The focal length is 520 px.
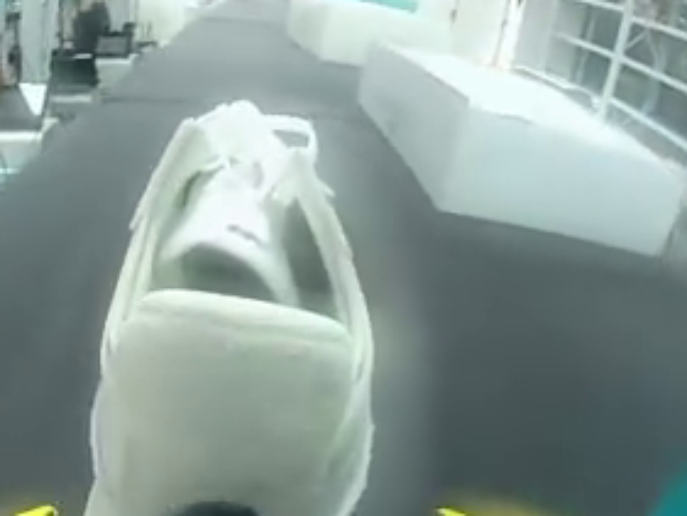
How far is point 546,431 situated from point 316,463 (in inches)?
7.33

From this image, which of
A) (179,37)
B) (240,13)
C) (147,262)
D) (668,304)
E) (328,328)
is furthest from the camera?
(240,13)

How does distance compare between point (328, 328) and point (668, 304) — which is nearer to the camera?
point (328, 328)

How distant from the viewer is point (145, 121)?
1.750 feet

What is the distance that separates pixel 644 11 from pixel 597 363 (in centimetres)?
410.5

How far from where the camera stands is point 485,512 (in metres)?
0.195

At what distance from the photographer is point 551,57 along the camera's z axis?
442.2 cm

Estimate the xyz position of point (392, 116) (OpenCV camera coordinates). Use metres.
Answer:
(0.061, -0.169, 0.599)

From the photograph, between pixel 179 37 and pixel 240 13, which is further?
pixel 240 13

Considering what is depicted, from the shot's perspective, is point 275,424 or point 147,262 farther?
point 147,262

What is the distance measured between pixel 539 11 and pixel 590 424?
494.5 cm

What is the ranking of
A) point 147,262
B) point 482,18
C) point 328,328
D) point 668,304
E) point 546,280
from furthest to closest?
point 482,18
point 668,304
point 546,280
point 147,262
point 328,328

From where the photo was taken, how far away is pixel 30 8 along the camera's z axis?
1.732 m

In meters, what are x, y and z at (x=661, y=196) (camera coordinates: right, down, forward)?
(0.340, -0.075, 0.473)

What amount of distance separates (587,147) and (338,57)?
0.773 meters

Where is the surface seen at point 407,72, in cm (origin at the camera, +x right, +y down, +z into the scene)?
(7.7, -21.0, 55.8)

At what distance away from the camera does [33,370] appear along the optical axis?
0.204m

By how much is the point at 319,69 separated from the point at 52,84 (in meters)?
1.715

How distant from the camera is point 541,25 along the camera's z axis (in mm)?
4269

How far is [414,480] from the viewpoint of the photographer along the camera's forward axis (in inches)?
8.01

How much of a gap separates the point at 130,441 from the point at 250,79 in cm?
77.2

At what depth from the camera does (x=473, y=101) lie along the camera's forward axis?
0.412 meters

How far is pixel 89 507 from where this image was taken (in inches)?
5.79
